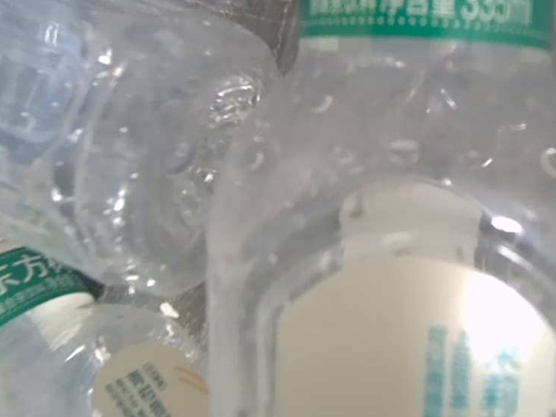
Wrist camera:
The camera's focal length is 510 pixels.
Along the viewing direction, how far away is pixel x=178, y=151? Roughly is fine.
11 cm

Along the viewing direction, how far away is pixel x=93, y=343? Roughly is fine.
15 cm

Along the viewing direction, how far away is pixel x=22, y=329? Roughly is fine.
15 cm

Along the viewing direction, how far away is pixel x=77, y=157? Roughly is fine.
11 cm

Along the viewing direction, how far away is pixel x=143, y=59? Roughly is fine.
10 cm

